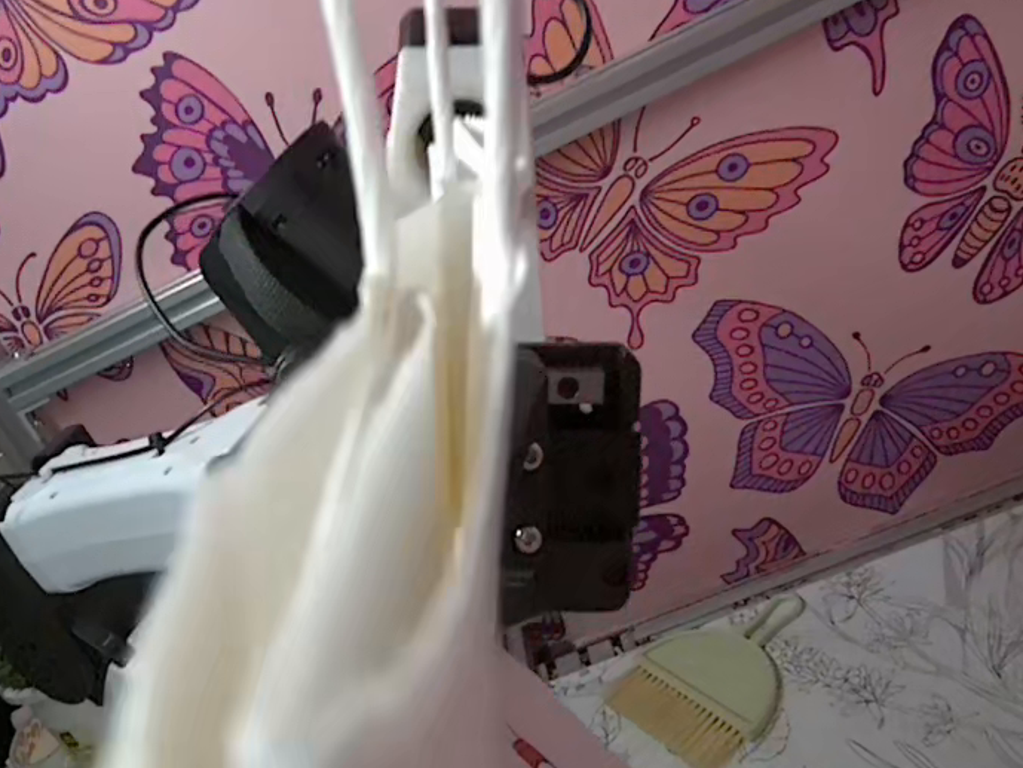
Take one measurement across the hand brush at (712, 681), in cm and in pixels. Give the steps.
Real size ≈ 14.7 cm
Opposite edges: (662, 741), (784, 598)
Size in the image = √((784 - 662)² + (741 - 598)²) = 188 px
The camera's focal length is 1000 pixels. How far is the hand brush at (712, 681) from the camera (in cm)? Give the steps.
Distance from the camera = focal length · real size / size in the image = 1000 · 14.7 / 188 = 78.2 cm
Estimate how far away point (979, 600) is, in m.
0.700
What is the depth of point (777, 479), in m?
0.835
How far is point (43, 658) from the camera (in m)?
0.521
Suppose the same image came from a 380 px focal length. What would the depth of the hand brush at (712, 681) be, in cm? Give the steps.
Distance from the camera = focal length · real size / size in the image = 380 · 14.7 / 188 = 29.7 cm
